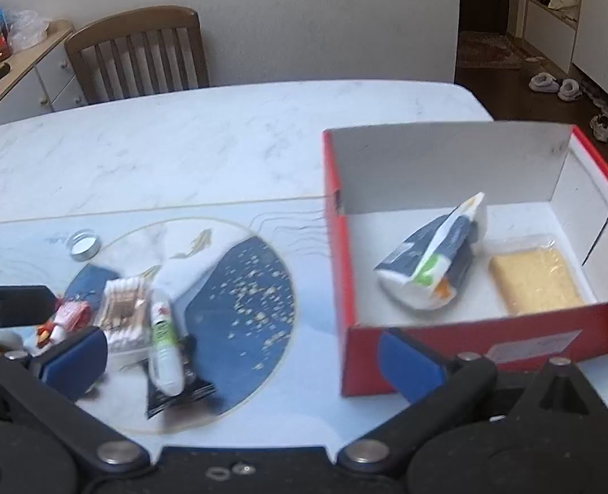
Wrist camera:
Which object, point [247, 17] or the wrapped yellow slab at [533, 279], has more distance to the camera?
point [247, 17]
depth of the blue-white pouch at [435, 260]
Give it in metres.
~0.324 metres
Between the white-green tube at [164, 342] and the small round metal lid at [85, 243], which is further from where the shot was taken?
the small round metal lid
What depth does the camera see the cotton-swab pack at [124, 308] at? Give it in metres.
~0.359 metres
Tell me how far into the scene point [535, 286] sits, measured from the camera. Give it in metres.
~0.346 metres
